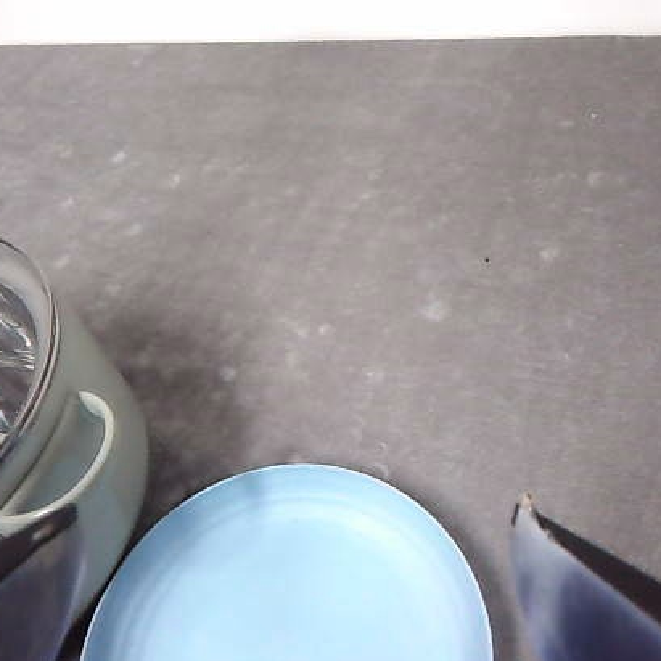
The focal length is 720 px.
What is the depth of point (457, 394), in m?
0.439
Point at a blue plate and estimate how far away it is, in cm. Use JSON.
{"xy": [301, 587], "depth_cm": 38.4}
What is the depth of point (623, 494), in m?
0.378
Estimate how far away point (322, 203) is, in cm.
57.8
